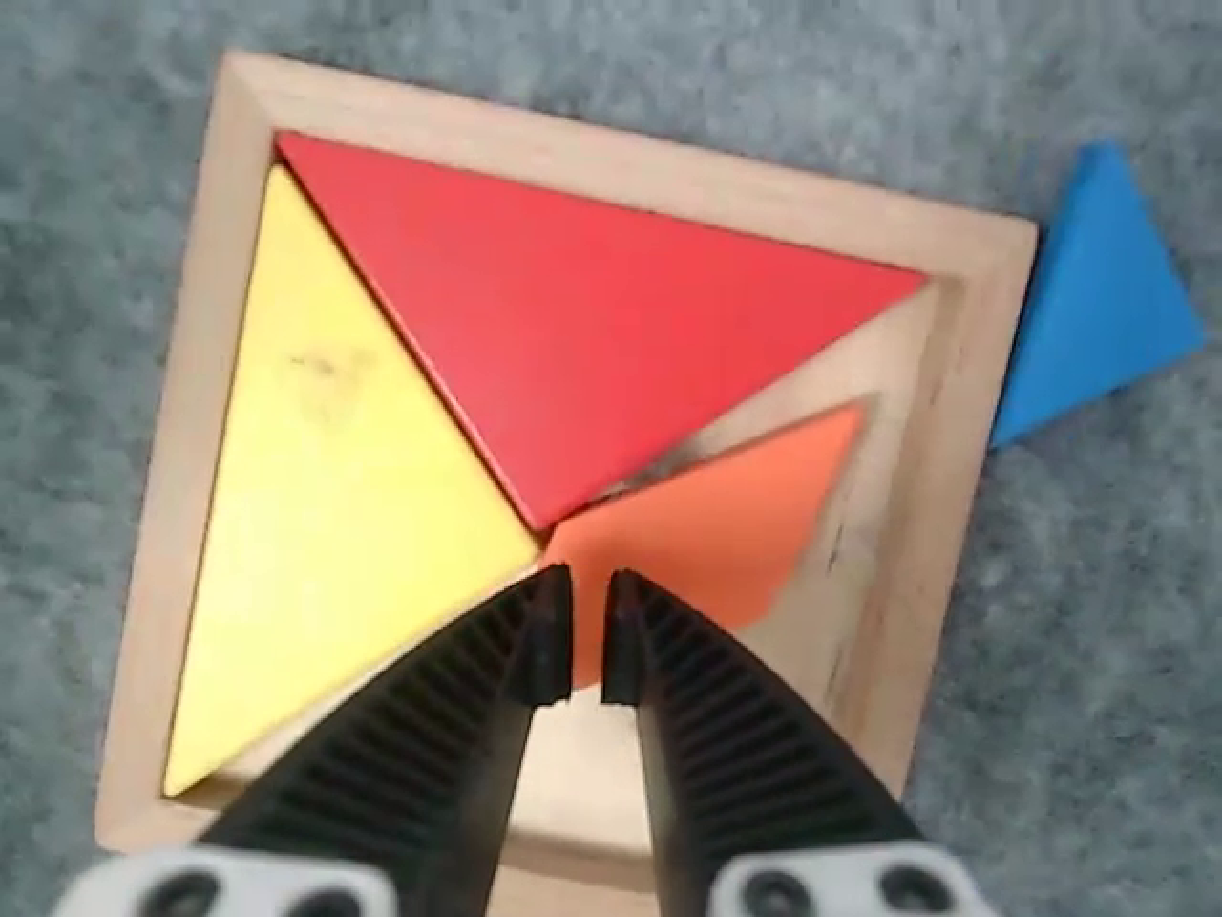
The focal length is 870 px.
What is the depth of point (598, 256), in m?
0.13
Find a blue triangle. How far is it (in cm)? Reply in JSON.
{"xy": [1098, 287], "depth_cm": 12.7}
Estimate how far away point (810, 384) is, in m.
0.14
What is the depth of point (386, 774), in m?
0.09
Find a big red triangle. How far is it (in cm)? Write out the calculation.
Position in the image: (575, 308)
Edge pixels: (529, 527), (602, 203)
Apparent size = sqrt((602 - 529)**2 + (527 - 203)**2) = 332 px
True size ~ 4.9 cm
Distance = focal length * true size / apparent size = 870 * 4.9 / 332 = 12.8 cm
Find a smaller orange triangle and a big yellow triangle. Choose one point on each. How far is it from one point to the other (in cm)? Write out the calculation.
Smaller orange triangle: pixel (716, 526), depth ~ 13.1 cm
Big yellow triangle: pixel (327, 497), depth ~ 13.2 cm
Offset across the image ~ 5.9 cm
Depth offset = 13.2 - 13.1 = 0.1 cm
Distance = sqrt(offset across the image**2 + depth offset**2) = sqrt(5.9**2 + 0.1**2) = 5.9 cm
